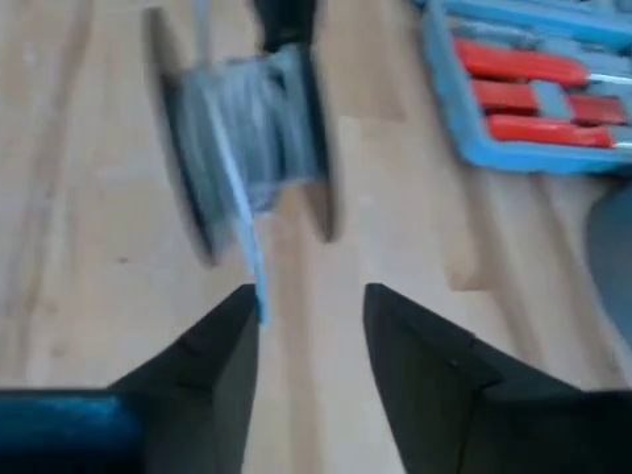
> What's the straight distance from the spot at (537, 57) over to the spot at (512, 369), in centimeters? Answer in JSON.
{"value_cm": 28.3}
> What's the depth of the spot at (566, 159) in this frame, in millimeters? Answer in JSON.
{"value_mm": 253}
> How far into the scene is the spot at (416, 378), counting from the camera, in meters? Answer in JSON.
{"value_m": 0.078}
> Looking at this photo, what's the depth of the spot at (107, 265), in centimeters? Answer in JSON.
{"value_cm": 16.6}
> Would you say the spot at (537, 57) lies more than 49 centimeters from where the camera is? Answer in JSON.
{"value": false}
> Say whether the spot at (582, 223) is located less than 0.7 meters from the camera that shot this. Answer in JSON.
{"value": true}
